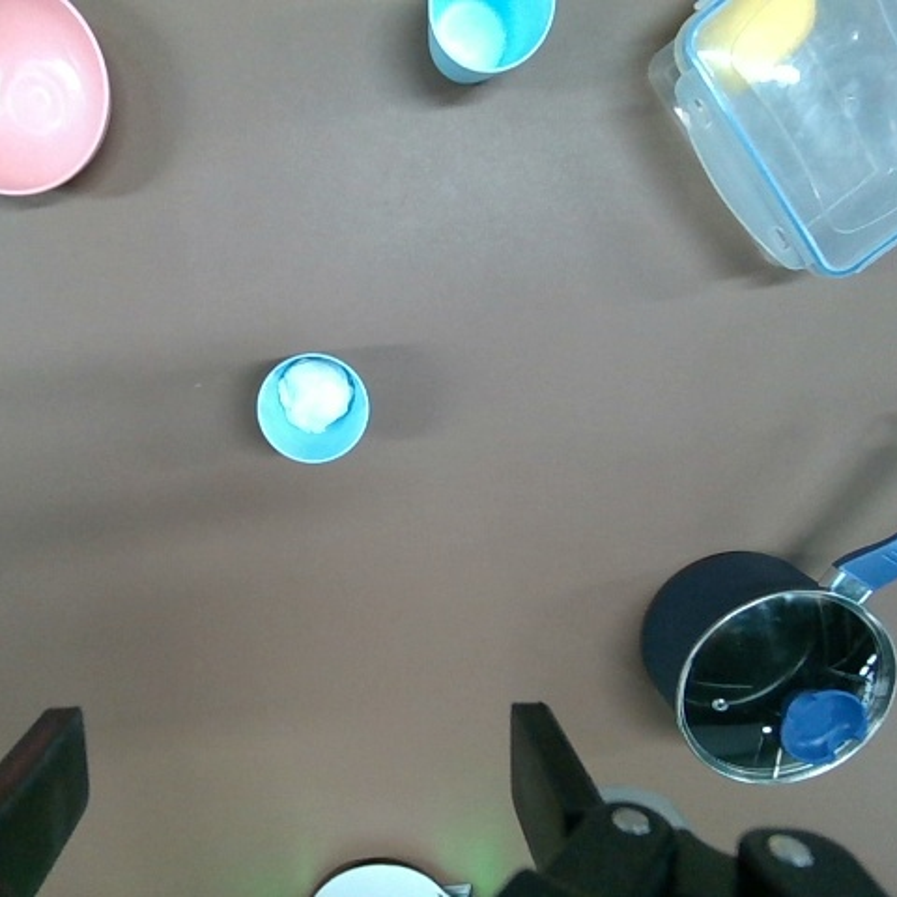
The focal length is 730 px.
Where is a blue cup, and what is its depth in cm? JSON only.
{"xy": [479, 38], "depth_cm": 50.7}
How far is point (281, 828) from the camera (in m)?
0.686
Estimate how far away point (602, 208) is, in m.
0.540
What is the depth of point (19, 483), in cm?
59.4
